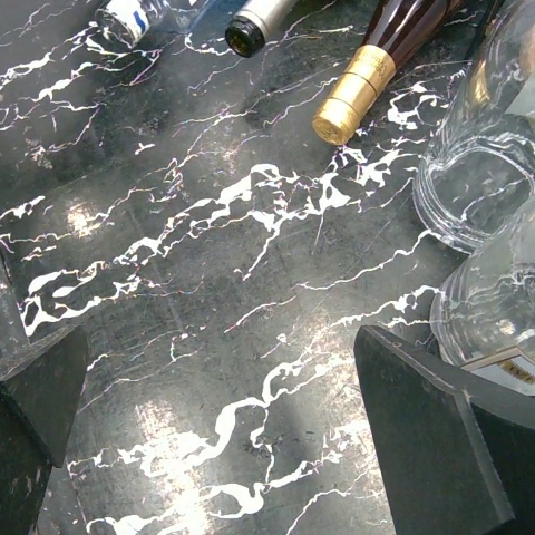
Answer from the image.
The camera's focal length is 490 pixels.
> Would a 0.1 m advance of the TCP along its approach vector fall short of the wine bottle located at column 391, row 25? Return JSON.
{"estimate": true}
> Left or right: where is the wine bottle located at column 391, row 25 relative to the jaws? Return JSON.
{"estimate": "right"}
